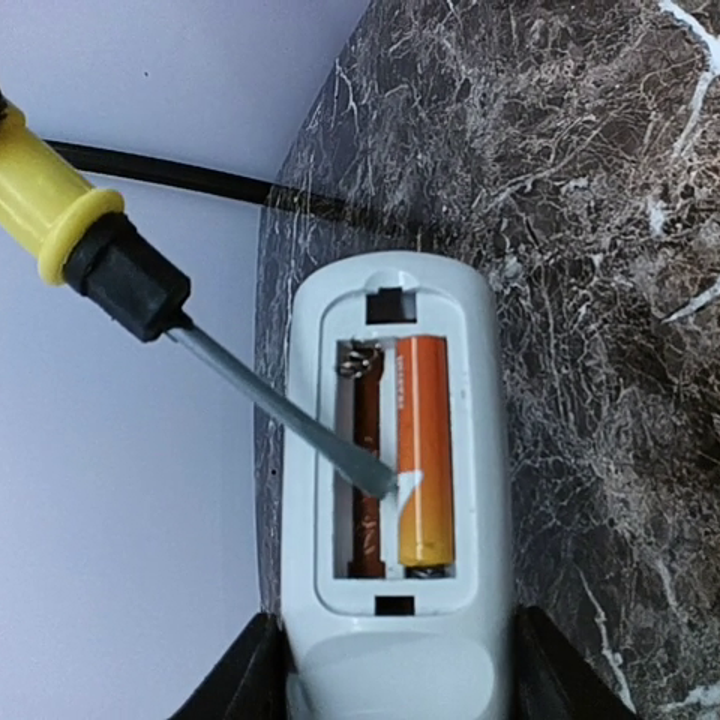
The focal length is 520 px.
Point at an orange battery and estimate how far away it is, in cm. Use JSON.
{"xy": [425, 533], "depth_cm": 8.4}
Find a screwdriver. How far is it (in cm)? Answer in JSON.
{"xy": [2, 173], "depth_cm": 6.2}
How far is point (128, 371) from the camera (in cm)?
60.2
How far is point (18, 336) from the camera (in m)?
0.546
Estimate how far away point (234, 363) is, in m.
0.082
